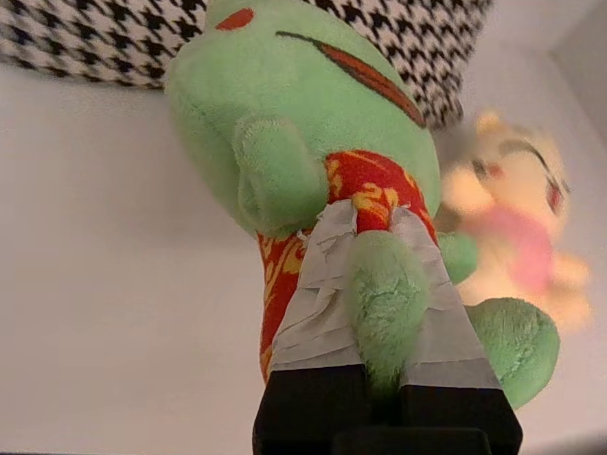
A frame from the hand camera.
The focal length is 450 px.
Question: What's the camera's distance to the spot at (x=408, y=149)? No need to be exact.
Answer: I'd say 18 centimeters.

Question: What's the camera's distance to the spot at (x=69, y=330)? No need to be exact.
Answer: I'd say 27 centimeters.

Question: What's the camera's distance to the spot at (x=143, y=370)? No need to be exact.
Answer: I'd say 27 centimeters.

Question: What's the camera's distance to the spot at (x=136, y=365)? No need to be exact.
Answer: I'd say 27 centimeters.

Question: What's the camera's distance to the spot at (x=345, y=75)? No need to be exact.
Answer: I'd say 17 centimeters.

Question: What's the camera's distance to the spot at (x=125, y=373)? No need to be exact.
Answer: I'd say 26 centimeters.

